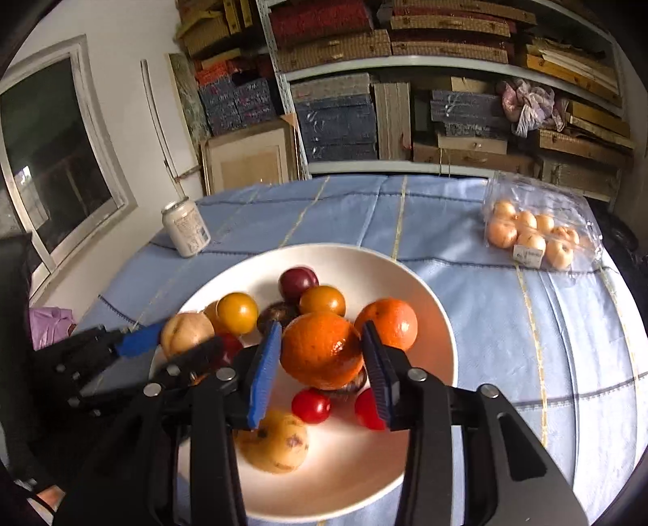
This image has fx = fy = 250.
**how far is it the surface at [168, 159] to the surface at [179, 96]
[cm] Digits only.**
42

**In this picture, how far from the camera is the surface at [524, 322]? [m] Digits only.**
0.18

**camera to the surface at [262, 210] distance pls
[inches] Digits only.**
18

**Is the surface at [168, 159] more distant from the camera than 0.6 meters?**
yes

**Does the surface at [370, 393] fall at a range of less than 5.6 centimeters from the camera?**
no

